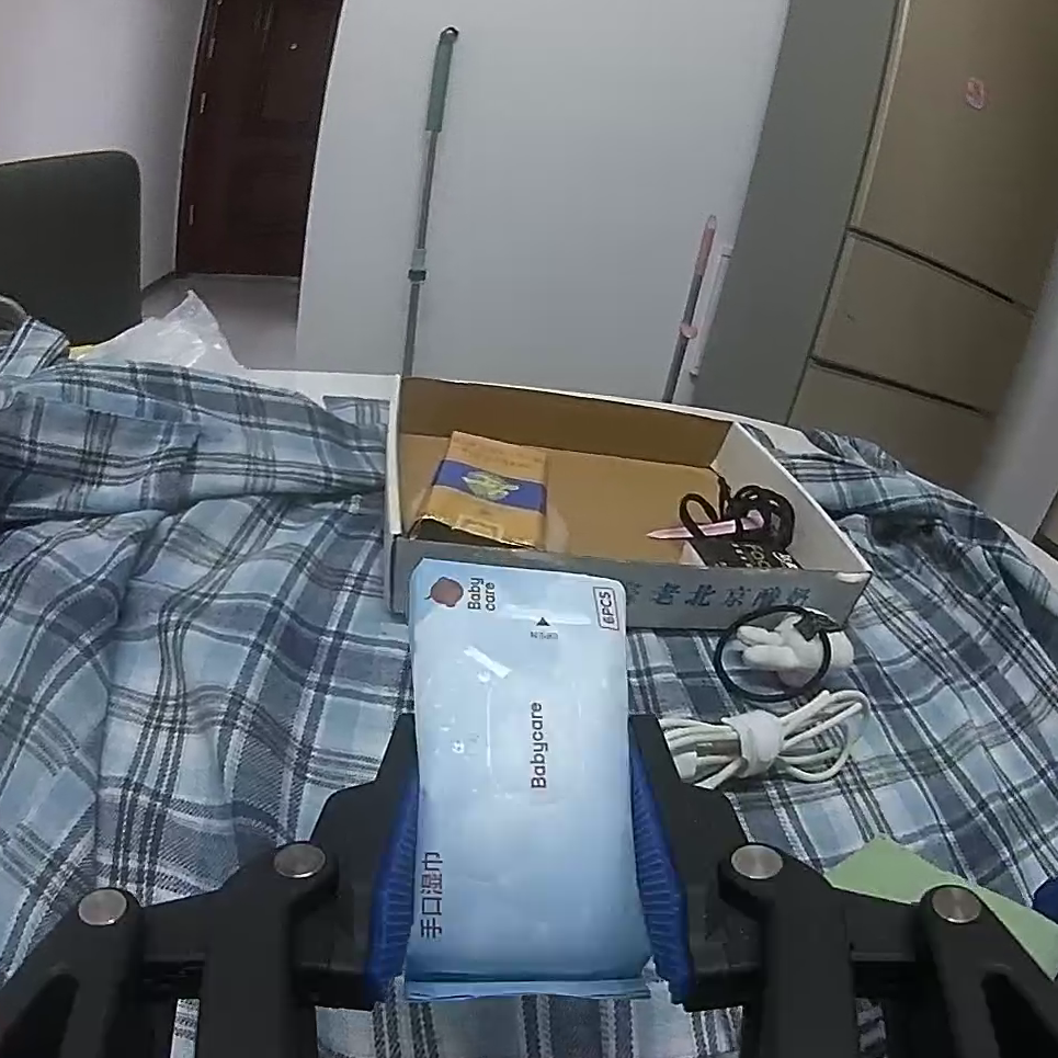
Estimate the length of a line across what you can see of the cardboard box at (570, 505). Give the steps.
Real span ≈ 25.3 cm
Edges: (387, 494), (831, 521)
Span in pixels = √((831 − 387)² + (521 − 494)²) = 445 px
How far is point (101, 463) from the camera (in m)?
0.285
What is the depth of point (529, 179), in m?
1.285
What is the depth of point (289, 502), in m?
0.336
